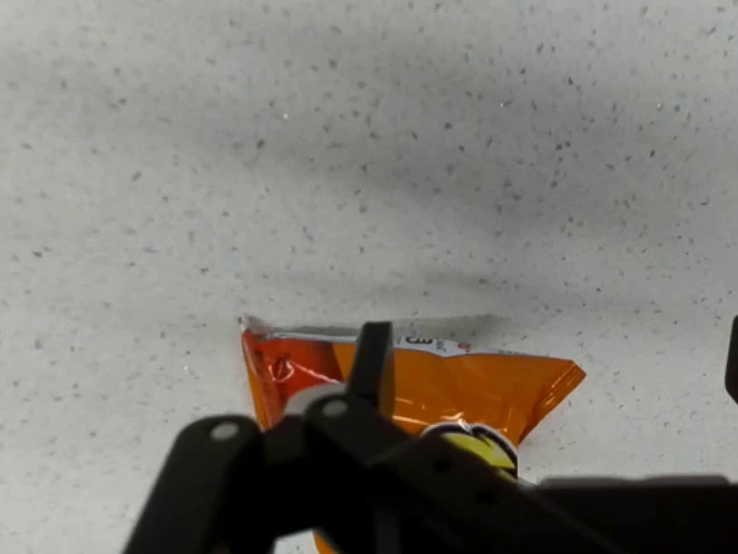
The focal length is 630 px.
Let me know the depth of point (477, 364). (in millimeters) It's roughly 256 mm from the lens.
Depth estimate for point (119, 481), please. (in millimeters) 280 mm, roughly.
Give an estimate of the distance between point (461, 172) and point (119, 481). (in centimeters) I get 19.5 cm.
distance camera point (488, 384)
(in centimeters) 25.4 cm or so.
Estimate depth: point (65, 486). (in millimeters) Roughly 277 mm.
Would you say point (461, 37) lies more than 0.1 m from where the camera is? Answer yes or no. yes
